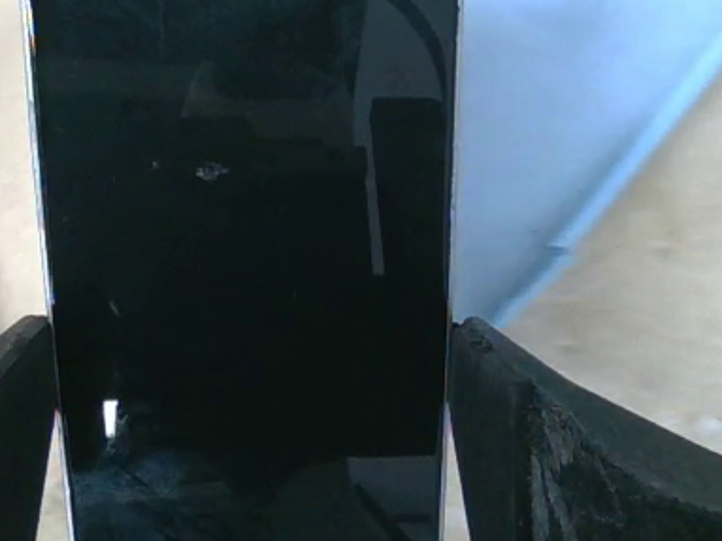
what depth is the spot at <549, 406> at
In cm, please. Leave out the unit.
=> 10.3
What's the z-distance of the spot at <187, 340> from the camera, in cm? Leave out the unit.
=> 14.1
What's the range from the camera to the spot at <623, 100>, in cm? Leave out the unit.
=> 19.3
the depth at the spot at <511, 474>, in cm? Leave out the unit.
=> 11.4
